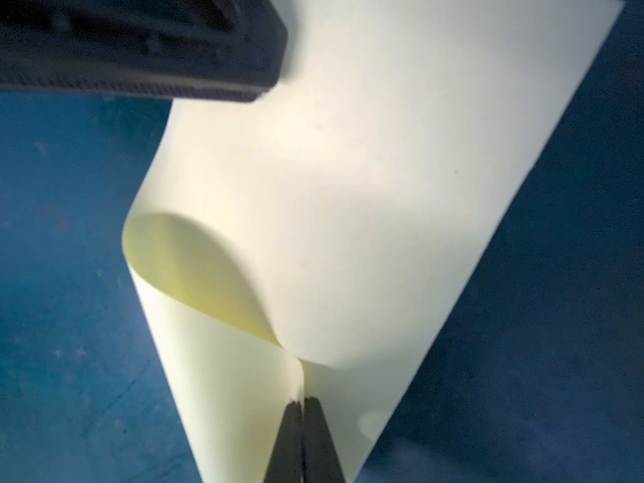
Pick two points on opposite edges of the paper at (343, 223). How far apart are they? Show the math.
Physical size ≈ 9.8 cm
Edges: (168, 124), (460, 290)
Size in the image = √((460 − 168)² + (290 − 124)²) = 336 px
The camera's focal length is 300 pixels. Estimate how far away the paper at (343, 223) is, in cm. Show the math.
Depth = focal length × physical size / size in the image = 300 × 9.8 / 336 = 8.8 cm
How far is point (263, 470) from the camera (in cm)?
7.7
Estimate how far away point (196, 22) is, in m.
0.062
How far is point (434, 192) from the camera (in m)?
0.075
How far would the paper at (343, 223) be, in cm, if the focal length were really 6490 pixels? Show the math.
Depth = focal length × physical size / size in the image = 6490 × 9.8 / 336 = 189.3 cm
